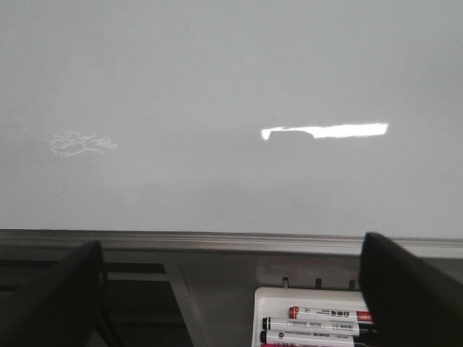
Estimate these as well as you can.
Seen from the gripper's frame, the fingertips reach the marker seen at 296,312 by moving seventy-nine millimetres to the right, two hundred fifty-one millimetres down and two hundred forty-six millimetres forward.
